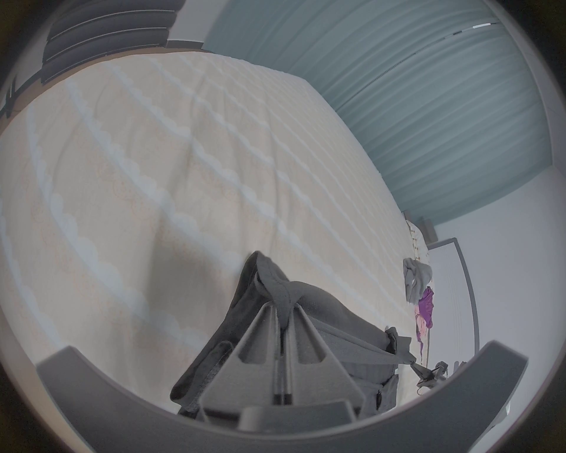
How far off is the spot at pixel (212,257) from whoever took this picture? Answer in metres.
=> Close to 0.132 m.
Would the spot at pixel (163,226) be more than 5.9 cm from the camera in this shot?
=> yes
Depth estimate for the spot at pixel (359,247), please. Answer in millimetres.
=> 330 mm or so.
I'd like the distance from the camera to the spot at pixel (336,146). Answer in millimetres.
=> The spot at pixel (336,146) sits about 494 mm away.
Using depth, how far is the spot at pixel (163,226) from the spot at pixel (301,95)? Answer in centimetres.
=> About 70.9 cm apart.
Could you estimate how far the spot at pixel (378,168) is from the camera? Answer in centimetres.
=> It's 128.1 cm away.
